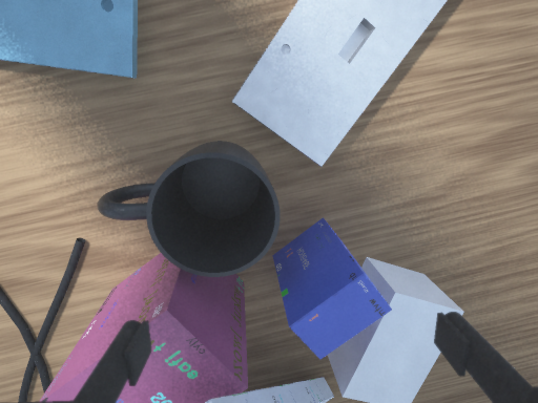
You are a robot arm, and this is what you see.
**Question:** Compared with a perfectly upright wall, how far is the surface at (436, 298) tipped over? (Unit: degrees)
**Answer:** 0

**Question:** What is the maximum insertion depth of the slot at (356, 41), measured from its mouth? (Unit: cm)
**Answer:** 1.1

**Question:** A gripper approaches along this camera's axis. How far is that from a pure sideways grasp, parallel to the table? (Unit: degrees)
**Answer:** 72

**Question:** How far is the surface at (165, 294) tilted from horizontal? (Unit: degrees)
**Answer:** 90

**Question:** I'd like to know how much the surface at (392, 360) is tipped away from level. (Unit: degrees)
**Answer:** 0

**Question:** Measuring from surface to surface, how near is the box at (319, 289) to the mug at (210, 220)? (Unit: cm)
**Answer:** 4.1

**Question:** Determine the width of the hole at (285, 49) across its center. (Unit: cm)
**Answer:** 0.7

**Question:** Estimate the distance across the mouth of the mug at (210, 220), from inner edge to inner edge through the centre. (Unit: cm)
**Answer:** 6.8

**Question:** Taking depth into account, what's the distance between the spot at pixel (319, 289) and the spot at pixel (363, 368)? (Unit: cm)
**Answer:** 10.4

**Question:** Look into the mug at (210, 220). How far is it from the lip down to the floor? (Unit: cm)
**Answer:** 8.2

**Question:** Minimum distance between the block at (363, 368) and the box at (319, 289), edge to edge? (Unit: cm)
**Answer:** 2.5

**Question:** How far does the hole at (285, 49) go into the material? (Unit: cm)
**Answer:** 0.3

